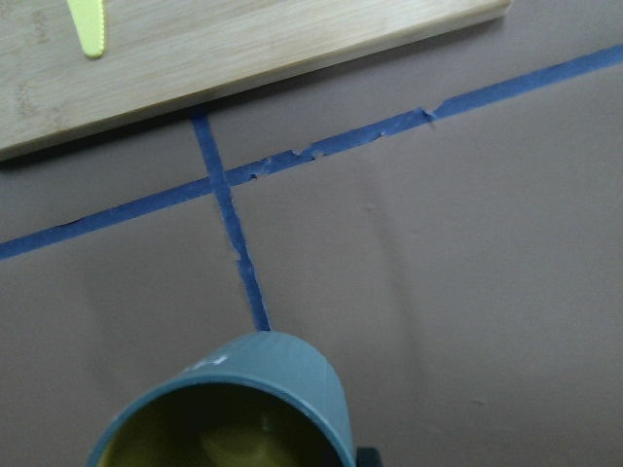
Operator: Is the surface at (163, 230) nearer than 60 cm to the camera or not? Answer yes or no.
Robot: Yes.
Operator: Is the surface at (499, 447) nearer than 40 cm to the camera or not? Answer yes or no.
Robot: Yes.
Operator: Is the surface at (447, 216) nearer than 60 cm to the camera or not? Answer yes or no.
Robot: Yes.
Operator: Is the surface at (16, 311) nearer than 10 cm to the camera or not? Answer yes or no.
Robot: No.
